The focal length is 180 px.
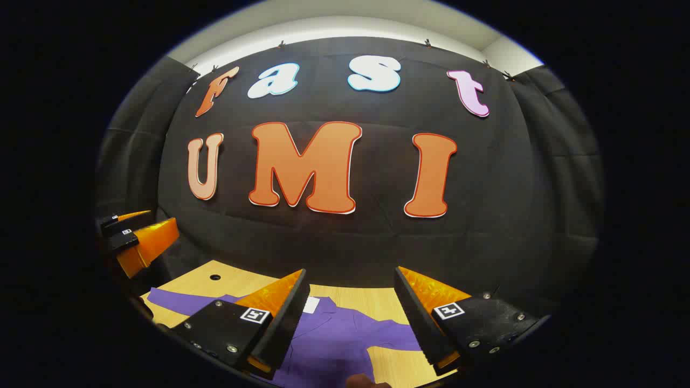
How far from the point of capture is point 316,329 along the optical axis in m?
0.367

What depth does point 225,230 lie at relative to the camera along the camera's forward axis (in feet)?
1.946

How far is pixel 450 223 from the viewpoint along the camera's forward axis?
54.3cm

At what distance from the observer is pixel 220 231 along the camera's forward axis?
596mm

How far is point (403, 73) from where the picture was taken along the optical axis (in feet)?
1.398

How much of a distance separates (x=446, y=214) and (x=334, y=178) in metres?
0.403

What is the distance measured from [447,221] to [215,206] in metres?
0.893

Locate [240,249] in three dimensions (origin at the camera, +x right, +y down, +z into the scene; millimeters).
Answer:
(-454, 246, 615)

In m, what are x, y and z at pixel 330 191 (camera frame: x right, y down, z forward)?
(-0.050, -0.027, 0.514)

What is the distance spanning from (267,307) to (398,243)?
555 millimetres

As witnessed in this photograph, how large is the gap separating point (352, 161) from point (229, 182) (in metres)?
0.454

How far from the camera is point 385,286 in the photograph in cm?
65.1

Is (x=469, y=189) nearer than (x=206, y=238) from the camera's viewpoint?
Yes

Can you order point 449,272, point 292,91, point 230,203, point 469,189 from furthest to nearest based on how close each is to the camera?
point 449,272 → point 230,203 → point 469,189 → point 292,91

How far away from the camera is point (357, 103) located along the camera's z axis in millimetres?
456

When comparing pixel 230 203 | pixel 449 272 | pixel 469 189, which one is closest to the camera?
pixel 469 189

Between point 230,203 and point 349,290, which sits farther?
point 349,290

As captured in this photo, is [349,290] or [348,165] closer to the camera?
[348,165]

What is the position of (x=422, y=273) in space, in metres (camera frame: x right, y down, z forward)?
(0.314, 0.352, 0.617)

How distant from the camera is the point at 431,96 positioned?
0.438 m

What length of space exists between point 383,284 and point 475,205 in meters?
0.518

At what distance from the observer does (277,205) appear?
54.0 centimetres

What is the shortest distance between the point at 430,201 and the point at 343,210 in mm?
286
